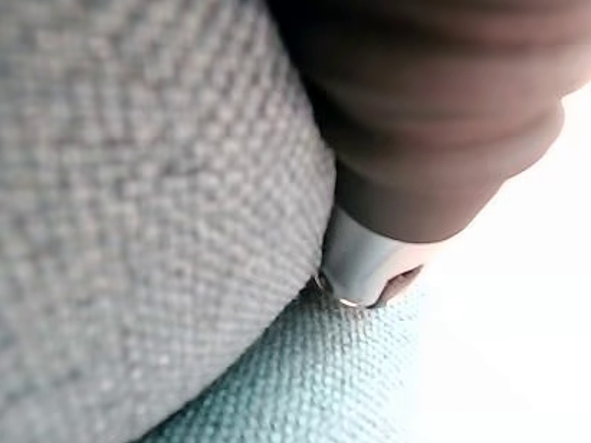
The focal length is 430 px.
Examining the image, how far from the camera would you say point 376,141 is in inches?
2.46

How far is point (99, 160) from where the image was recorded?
4.6 cm

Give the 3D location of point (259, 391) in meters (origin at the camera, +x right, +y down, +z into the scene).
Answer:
(-0.006, 0.029, 0.074)

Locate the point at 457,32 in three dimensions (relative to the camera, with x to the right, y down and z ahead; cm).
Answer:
(1.9, -2.2, 5.4)

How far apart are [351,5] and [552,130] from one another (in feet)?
0.111

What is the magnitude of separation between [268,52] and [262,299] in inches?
1.45

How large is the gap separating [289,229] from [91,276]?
0.030 m

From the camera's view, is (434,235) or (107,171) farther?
(434,235)

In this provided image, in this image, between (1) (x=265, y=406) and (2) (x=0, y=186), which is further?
(1) (x=265, y=406)

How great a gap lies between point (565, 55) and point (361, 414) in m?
0.063

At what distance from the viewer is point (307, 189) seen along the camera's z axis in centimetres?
6.7

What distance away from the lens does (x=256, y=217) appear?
2.43 inches

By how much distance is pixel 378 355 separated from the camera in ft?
0.284

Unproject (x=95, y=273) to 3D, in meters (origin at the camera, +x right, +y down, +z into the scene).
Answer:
(-0.023, 0.006, 0.048)

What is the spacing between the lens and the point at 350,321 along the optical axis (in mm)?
88

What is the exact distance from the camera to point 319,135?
66 millimetres

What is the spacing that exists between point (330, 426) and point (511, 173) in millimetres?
49

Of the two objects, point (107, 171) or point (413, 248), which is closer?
point (107, 171)

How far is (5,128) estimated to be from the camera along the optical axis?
0.138 feet

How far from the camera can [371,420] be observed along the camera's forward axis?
3.15 inches
